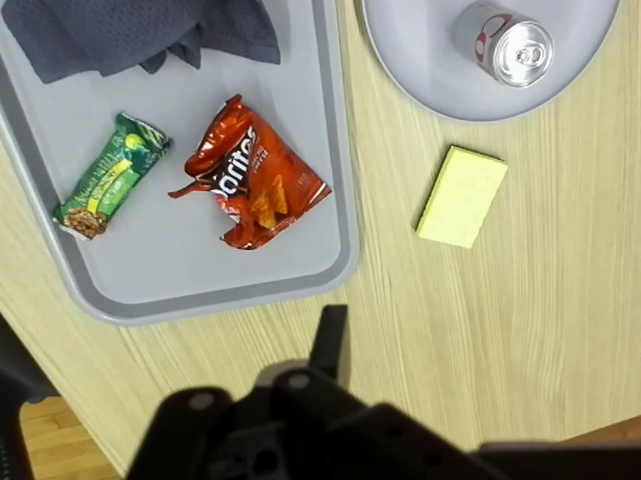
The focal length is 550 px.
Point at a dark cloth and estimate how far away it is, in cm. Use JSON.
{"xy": [106, 34], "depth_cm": 40.0}
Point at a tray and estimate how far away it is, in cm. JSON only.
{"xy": [156, 273], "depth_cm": 59.6}
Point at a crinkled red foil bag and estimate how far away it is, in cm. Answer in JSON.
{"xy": [247, 167], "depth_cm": 49.6}
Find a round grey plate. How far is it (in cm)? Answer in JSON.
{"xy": [451, 87], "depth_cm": 56.6}
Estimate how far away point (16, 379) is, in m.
0.889
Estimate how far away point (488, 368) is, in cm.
79.0
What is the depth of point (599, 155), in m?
0.655
